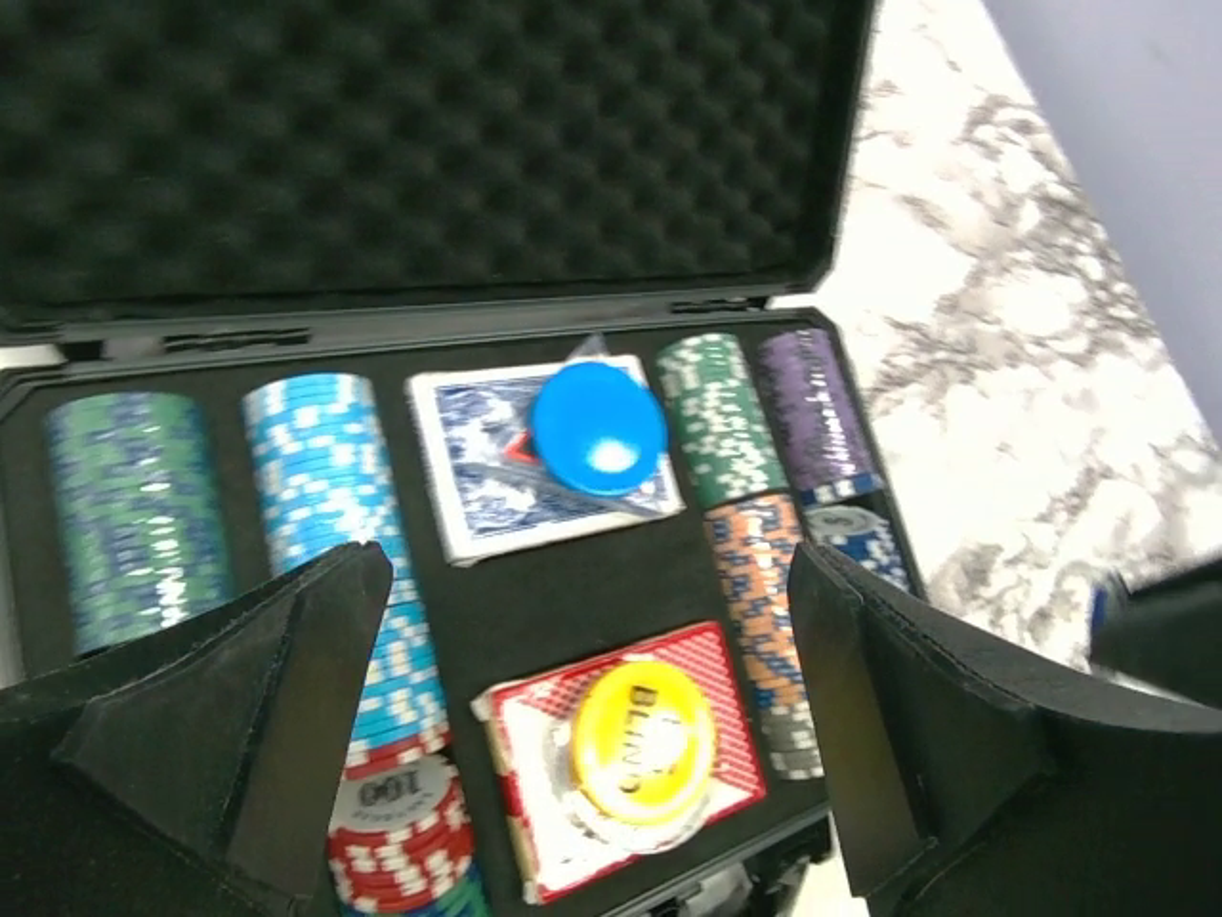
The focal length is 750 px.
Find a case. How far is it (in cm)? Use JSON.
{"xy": [388, 191], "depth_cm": 26.3}
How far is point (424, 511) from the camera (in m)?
0.249
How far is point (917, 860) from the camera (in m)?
0.088
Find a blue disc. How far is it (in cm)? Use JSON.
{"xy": [596, 421], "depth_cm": 26.1}
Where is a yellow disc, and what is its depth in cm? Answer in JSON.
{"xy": [642, 725], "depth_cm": 23.8}
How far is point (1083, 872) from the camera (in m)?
0.060
